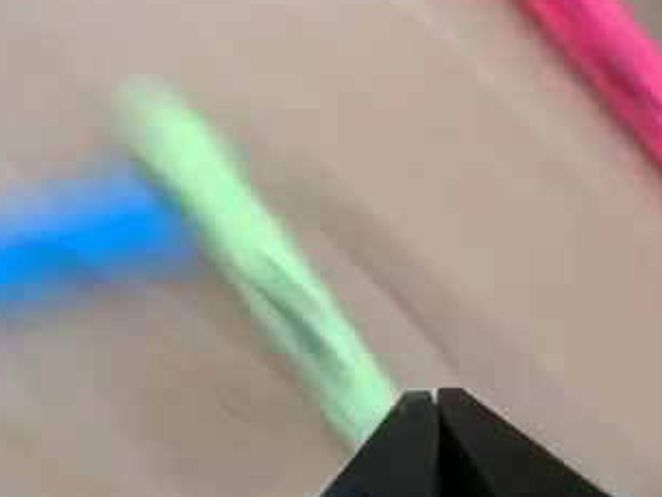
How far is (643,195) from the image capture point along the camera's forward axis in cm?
19.3

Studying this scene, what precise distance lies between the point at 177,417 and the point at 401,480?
10.2 cm

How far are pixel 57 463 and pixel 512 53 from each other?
0.151 metres

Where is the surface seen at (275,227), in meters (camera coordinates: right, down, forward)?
(-0.013, -0.005, 0.171)

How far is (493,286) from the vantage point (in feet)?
0.595

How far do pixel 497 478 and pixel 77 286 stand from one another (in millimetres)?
116

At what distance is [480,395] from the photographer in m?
0.179

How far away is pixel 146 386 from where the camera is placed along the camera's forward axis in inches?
6.37

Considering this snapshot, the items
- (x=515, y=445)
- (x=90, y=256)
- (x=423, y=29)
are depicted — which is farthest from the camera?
(x=423, y=29)

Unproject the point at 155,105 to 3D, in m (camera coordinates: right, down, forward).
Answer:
(-0.040, -0.033, 0.167)

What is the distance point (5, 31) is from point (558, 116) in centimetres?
13.6

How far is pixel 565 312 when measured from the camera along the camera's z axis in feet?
0.608

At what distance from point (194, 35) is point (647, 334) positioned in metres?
0.142

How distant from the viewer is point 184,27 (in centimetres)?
16.9

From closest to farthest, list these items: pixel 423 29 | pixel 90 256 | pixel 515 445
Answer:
1. pixel 515 445
2. pixel 90 256
3. pixel 423 29

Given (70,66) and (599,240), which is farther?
(599,240)

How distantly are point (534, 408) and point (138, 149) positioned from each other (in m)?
0.119

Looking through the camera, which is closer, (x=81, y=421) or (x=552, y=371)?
(x=81, y=421)

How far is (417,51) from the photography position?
7.14 inches

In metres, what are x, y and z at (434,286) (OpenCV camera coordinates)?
(0.026, 0.010, 0.178)

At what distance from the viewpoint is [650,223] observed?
192 millimetres

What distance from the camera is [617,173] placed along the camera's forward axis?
19.1cm

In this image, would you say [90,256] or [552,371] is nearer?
[90,256]
